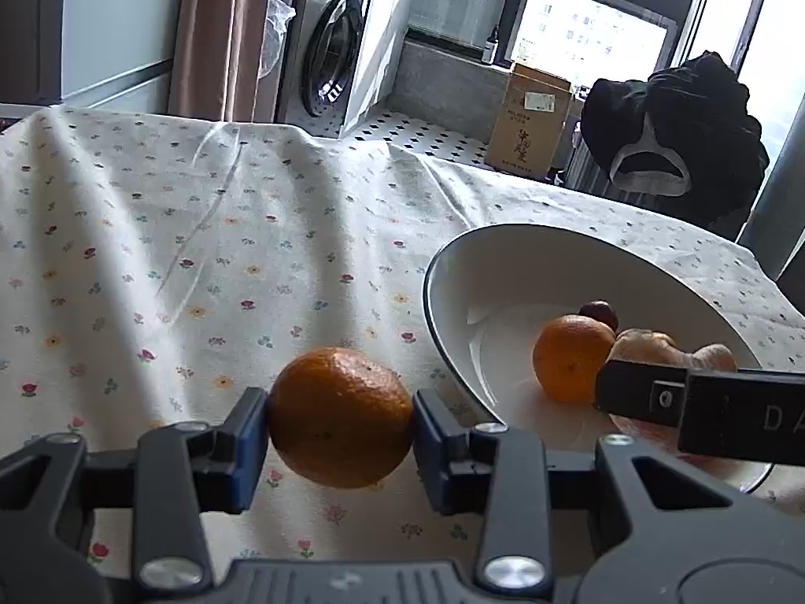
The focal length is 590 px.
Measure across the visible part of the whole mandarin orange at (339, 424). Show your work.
Real size ≈ 3.4 cm
Edges: (339, 348), (339, 487)
Size in pixels = 487 - 348 = 139 px
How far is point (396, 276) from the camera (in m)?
0.34
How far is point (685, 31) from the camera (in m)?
2.18
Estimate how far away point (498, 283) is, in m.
0.32
